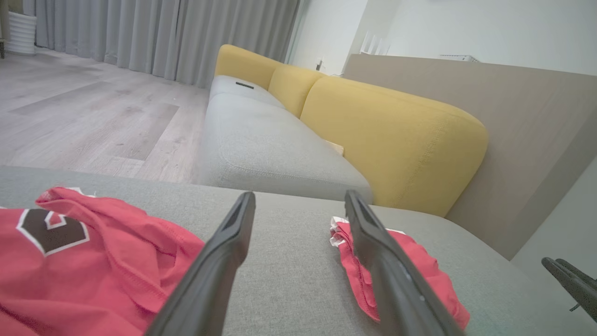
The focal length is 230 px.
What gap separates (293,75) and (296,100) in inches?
13.48

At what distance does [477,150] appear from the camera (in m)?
0.77

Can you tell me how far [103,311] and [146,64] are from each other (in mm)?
3792

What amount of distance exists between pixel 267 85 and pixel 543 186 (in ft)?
8.48

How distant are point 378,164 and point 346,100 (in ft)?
1.49

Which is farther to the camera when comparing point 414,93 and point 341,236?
point 414,93

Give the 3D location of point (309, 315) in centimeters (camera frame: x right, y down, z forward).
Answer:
(1.1, 13.9, 22.9)

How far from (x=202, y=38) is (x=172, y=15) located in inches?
16.43

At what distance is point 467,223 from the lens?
0.85 m

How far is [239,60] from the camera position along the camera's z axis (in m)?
2.56

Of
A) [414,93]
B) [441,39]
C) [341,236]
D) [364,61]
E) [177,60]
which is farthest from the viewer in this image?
[177,60]

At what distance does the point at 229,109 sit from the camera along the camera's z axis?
103.7 centimetres

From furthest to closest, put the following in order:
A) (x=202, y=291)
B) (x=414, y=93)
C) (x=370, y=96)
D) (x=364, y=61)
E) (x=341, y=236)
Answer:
(x=364, y=61), (x=414, y=93), (x=370, y=96), (x=341, y=236), (x=202, y=291)

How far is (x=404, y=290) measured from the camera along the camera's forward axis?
0.06 metres

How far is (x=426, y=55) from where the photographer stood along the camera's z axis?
4.745ft

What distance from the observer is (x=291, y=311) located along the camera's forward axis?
0.747ft

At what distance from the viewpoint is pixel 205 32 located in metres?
3.05

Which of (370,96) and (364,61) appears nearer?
(370,96)

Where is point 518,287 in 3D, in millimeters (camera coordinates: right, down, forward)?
(430, 214, 424)

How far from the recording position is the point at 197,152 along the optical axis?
1355 mm

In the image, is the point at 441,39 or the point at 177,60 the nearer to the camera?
the point at 441,39

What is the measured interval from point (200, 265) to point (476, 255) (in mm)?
605

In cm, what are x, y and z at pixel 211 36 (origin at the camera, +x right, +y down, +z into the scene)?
(-119.4, -195.8, 308.5)
